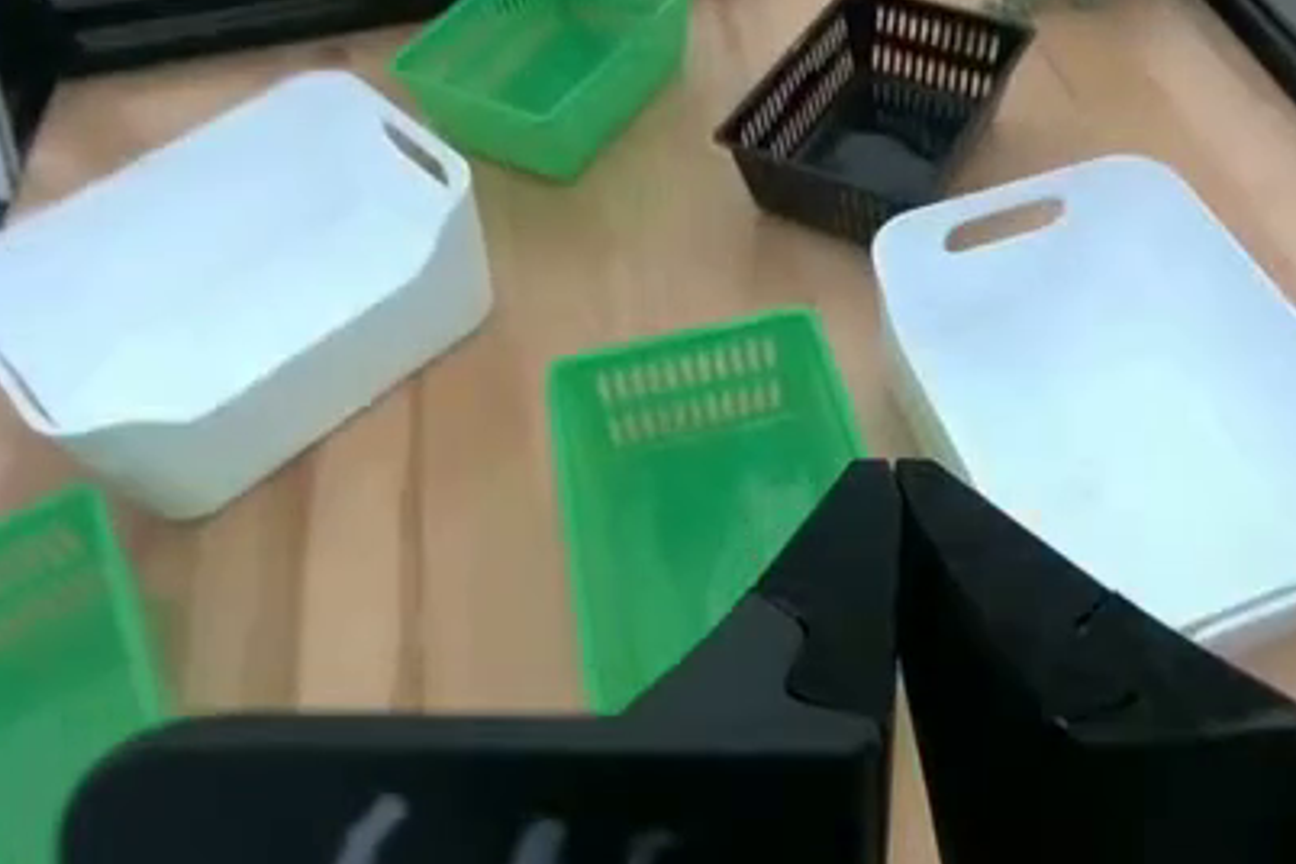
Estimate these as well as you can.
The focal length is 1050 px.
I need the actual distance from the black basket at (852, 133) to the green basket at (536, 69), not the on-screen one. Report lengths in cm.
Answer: 19.4
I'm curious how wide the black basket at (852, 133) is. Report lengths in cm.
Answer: 10.2
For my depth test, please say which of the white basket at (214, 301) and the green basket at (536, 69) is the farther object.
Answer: green basket
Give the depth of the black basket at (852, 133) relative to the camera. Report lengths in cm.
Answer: 57.6
